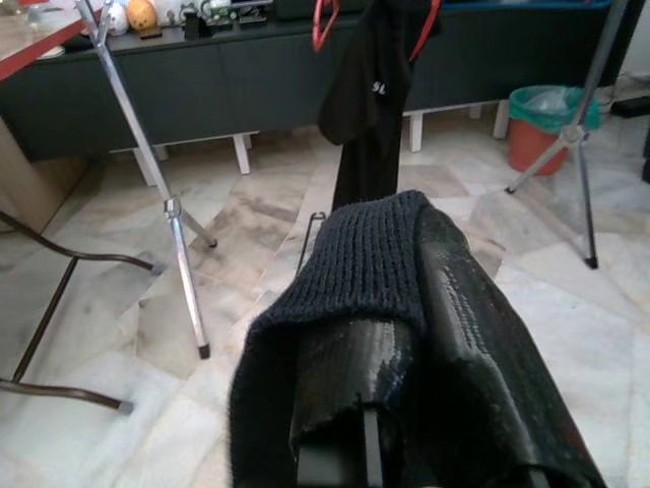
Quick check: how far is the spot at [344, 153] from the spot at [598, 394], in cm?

Around 75 cm, point to point.

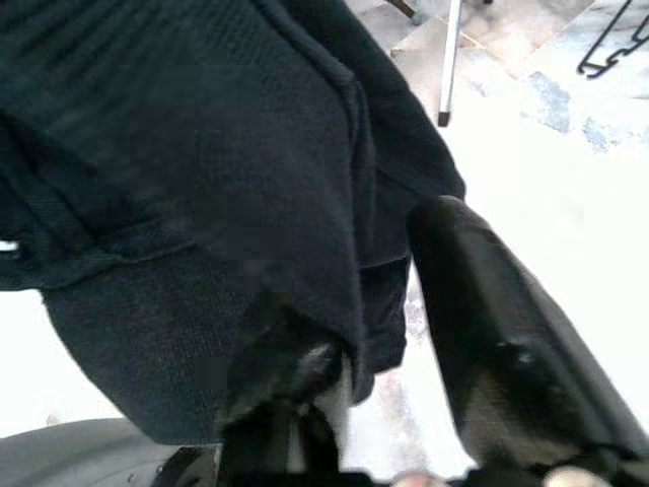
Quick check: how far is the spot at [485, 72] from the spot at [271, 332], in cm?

Around 104 cm, point to point.

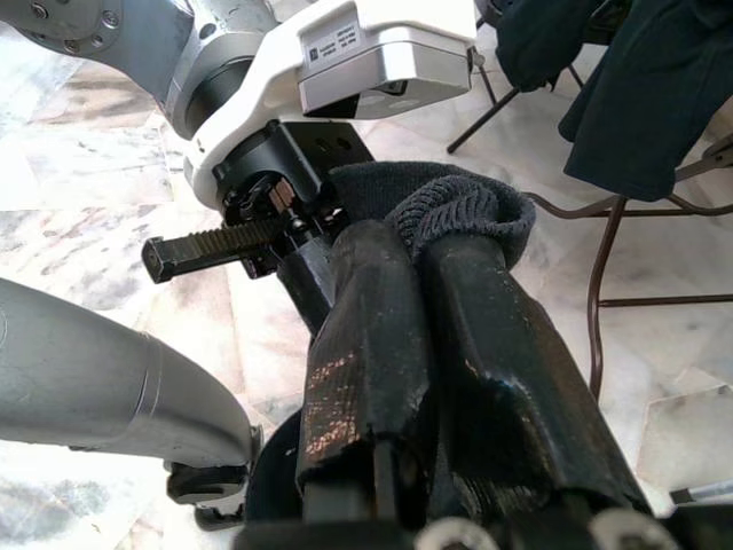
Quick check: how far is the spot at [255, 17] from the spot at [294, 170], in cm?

Around 8 cm, point to point.

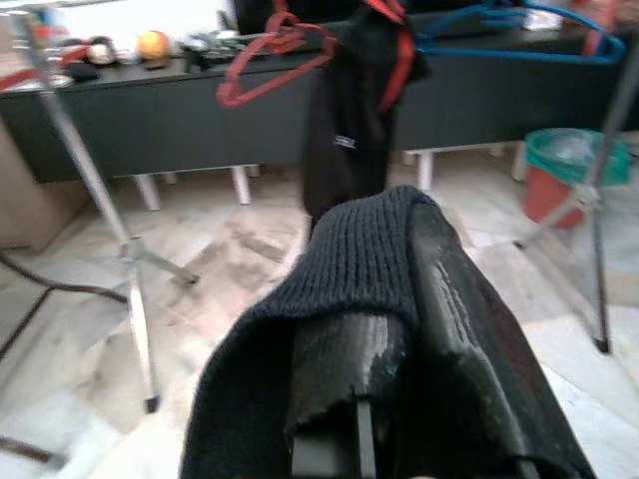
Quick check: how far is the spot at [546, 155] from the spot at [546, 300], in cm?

Around 45 cm, point to point.

